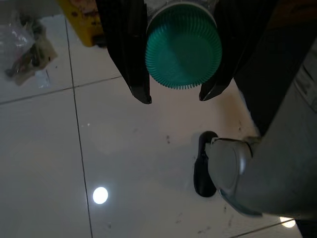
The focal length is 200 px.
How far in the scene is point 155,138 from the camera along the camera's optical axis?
2.071 ft

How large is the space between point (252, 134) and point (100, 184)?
508mm

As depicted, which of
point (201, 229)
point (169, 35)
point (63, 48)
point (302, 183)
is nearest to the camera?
point (169, 35)

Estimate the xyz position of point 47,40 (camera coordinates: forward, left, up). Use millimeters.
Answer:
(712, 407, 304)

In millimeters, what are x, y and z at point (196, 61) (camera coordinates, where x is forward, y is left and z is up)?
(72, -14, 22)

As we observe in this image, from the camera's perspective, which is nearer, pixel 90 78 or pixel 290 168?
pixel 290 168

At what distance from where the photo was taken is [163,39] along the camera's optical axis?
0.223 ft

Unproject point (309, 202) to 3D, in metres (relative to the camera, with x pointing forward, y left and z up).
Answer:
(0.171, -0.132, -0.070)

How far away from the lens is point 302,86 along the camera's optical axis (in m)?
0.144

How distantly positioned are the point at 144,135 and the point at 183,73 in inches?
22.18

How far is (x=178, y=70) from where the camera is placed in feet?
0.244

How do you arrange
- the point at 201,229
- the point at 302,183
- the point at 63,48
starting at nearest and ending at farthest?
the point at 302,183 → the point at 201,229 → the point at 63,48

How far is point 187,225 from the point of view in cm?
56.5

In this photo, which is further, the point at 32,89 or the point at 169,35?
the point at 32,89

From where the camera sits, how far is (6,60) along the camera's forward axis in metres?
0.620

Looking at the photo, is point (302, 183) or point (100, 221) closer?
point (302, 183)

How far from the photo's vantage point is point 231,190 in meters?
0.271

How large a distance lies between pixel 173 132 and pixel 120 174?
210 millimetres

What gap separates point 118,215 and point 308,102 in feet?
1.856

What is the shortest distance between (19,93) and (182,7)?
2.508 ft

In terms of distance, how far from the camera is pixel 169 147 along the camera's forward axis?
0.625m

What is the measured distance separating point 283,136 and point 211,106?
49.5 cm

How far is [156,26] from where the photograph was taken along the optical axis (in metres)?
0.068
